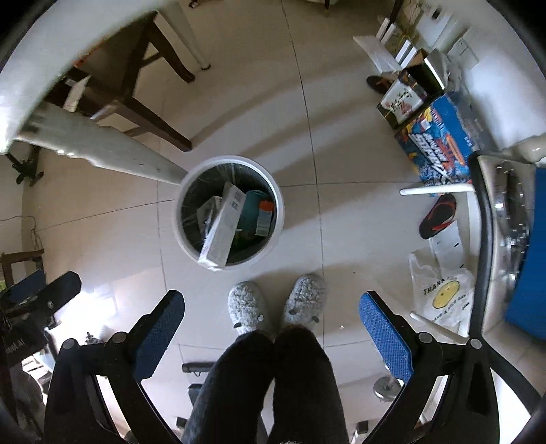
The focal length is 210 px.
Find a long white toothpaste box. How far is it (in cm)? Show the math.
Position in the image: (215, 252)
Opposite edges: (212, 223), (235, 231)
Apparent span = sqrt((235 - 212)**2 + (231 - 223)**2) = 24 px
Real span ~ 4.9 cm
Depth = focal length * real span / apparent span = 210 * 4.9 / 24 = 42.9 cm
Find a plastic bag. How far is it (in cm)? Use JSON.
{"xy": [444, 301], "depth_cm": 54.6}
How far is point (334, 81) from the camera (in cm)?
64.5
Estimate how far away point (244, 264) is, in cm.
42.0
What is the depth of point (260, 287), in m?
0.691
